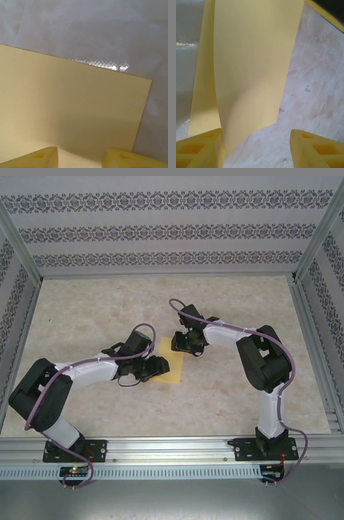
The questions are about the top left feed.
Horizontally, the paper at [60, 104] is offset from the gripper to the left.
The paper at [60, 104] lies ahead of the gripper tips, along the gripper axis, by 12 millimeters.
